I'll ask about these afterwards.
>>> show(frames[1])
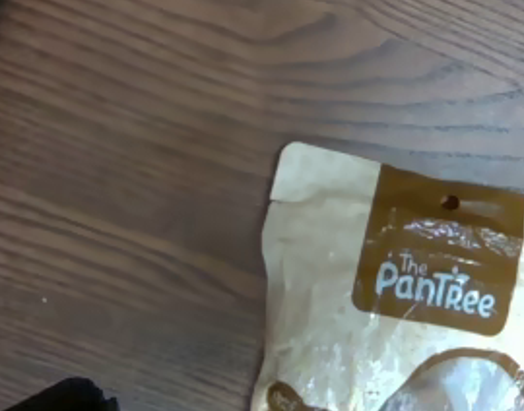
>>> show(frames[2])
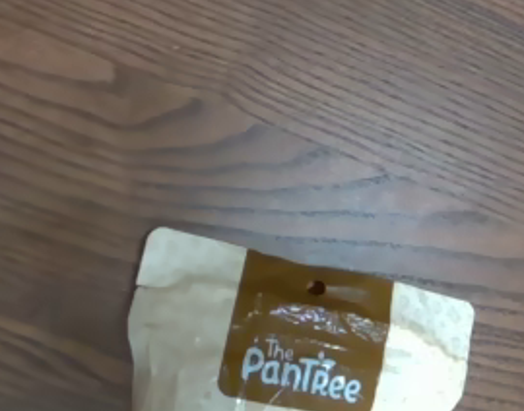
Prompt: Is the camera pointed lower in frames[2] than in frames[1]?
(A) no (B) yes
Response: A

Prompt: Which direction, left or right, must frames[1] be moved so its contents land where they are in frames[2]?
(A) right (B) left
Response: B

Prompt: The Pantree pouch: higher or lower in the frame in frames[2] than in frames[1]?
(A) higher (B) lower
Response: B

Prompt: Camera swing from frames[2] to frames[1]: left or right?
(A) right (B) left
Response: B

